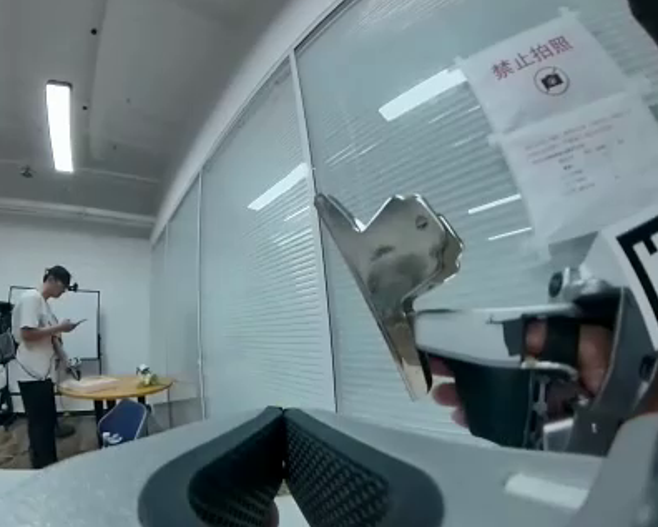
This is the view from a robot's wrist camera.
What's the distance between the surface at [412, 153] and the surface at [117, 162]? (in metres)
4.03
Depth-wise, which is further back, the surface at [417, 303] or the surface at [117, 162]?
surface at [117, 162]
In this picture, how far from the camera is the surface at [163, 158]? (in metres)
3.00
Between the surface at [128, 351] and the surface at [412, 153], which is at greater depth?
surface at [128, 351]
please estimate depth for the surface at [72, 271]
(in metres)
2.34
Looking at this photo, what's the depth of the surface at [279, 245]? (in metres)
0.92
